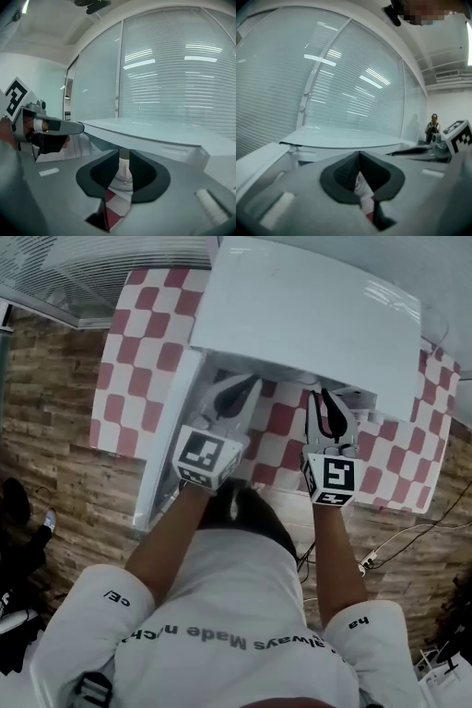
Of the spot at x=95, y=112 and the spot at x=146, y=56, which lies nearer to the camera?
spot at x=146, y=56

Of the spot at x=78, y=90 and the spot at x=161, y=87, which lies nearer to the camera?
spot at x=161, y=87

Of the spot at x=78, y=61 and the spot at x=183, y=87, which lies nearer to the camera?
spot at x=183, y=87

